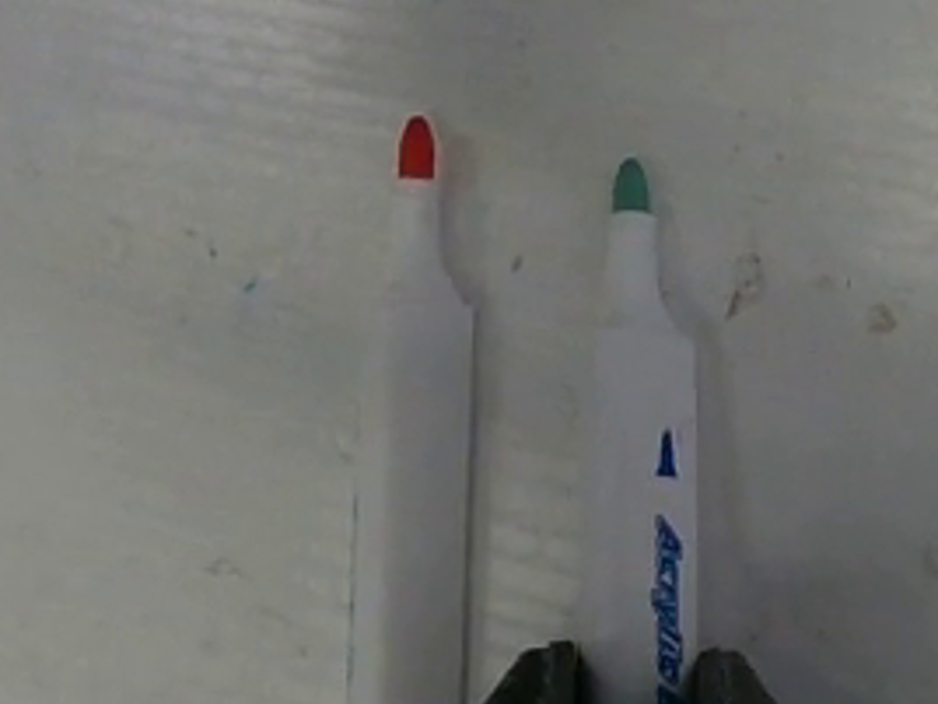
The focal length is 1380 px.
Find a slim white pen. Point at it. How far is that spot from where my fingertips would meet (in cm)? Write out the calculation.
Where the fingertips would meet: at (634, 632), depth ≈ 14.9 cm
Slim white pen: at (414, 446), depth ≈ 15.7 cm
Ahead = object depth - fingertip depth = 15.7 - 14.9 = 0.8 cm
Right of the fingertips ≈ -2.5 cm
Down from the fingertips ≈ -2.0 cm
Distance = √(ahead² + right² + down²) = √(0.8² + (-2.5)² + (-2.0)²) = 3.3 cm
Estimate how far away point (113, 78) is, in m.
0.165
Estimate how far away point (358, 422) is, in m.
0.161
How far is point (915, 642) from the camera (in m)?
0.148
